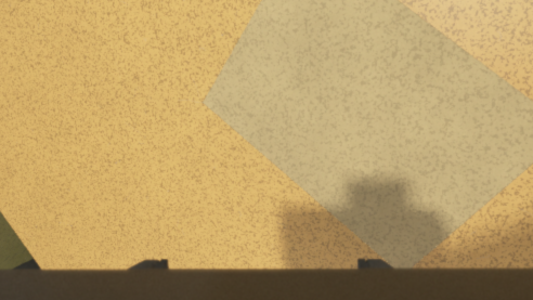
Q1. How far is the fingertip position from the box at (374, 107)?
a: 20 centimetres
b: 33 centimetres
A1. a: 20 centimetres

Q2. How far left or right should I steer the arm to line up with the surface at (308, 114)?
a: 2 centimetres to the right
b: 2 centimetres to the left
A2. a: 2 centimetres to the right

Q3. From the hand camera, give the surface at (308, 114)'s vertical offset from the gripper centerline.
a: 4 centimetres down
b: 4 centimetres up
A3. b: 4 centimetres up

